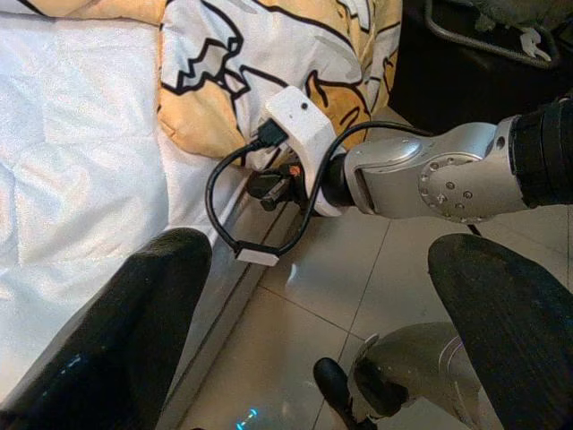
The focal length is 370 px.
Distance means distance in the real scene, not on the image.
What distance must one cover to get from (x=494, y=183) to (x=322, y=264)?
729 mm

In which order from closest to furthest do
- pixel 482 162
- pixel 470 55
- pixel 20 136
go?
pixel 482 162, pixel 20 136, pixel 470 55

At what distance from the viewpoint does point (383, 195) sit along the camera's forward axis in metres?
0.293

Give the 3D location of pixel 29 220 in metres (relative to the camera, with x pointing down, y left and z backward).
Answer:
(0.004, 0.191, -0.266)

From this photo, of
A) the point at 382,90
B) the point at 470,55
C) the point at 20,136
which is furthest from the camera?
the point at 470,55

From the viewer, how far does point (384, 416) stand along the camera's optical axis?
0.498 m

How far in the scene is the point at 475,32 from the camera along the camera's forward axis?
3.375 ft

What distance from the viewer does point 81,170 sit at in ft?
0.976

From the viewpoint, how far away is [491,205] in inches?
9.33

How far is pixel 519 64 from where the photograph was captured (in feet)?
3.225

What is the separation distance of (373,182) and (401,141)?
37 millimetres

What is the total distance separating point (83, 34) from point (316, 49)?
24.2 cm

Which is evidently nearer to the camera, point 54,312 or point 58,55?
point 54,312

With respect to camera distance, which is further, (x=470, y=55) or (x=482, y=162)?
(x=470, y=55)

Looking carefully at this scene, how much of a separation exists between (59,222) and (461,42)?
43.24 inches

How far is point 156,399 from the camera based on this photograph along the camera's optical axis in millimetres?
74

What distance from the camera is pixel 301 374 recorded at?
812 millimetres

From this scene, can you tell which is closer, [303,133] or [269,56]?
[303,133]

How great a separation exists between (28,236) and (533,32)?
1.245m

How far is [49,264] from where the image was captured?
26.1cm

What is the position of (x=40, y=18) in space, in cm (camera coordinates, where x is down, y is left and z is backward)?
(-19.5, 24.7, -36.1)

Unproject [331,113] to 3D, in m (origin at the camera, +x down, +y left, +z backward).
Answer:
(-0.128, -0.052, -0.457)

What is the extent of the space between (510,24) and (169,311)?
124.4 centimetres
